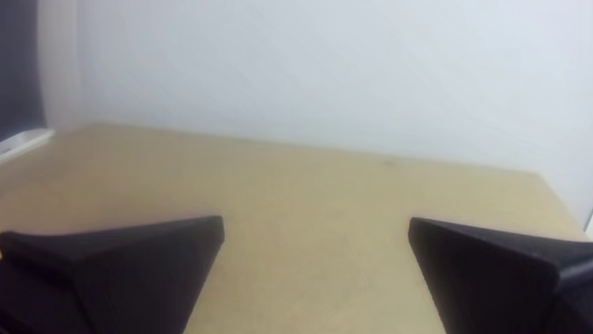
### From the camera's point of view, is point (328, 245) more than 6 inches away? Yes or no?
yes

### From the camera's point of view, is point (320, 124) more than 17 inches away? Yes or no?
yes

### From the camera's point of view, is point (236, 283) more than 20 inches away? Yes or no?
no

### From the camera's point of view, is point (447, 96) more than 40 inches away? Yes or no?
no

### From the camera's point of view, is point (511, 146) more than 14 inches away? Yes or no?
yes

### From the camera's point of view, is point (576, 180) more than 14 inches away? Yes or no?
yes

